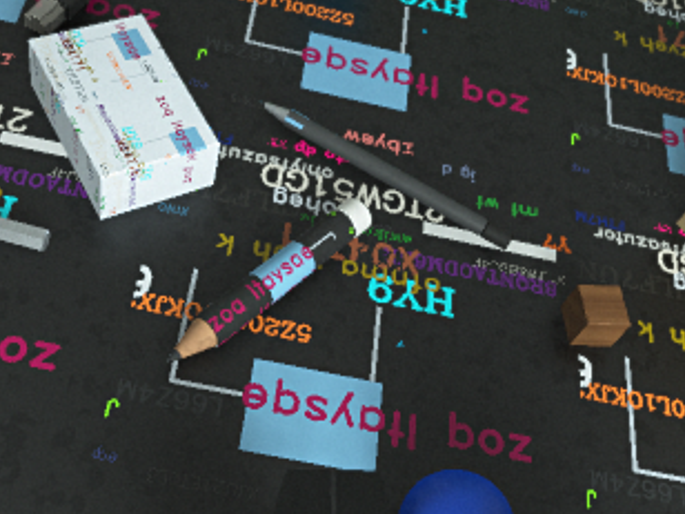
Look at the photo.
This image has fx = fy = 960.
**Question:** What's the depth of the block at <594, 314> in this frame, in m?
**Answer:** ~0.399 metres.

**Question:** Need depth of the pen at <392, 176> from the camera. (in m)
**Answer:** ~0.432 metres.

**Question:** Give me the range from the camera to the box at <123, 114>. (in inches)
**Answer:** ~15.4 inches.

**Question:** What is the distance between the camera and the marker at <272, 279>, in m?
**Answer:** ~0.379 metres.

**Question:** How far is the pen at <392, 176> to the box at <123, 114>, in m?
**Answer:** ~0.121 metres.

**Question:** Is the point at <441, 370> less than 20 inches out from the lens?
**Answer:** Yes.

